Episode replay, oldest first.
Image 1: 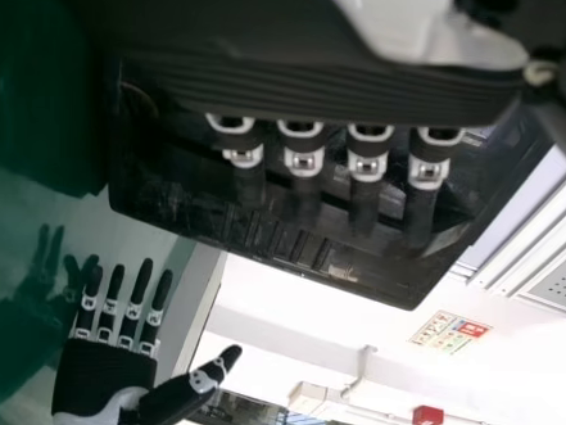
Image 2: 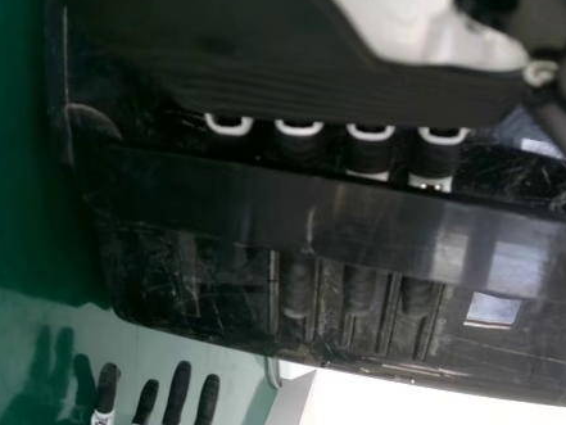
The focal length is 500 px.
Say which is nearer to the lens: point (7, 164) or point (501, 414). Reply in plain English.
Between point (501, 414) and point (7, 164), the nearer to the camera turns out to be point (7, 164).
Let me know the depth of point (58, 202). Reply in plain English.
From the lens, point (58, 202) is about 21.4 cm away.
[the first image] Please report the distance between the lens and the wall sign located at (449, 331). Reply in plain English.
The estimated depth of the wall sign located at (449, 331) from the camera is 100.6 cm.
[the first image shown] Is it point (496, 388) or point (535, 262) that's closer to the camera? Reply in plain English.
For point (496, 388) versus point (535, 262), closer to the camera is point (535, 262).
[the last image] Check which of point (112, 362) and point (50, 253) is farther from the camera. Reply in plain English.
For point (112, 362) versus point (50, 253), the deeper object is point (112, 362).
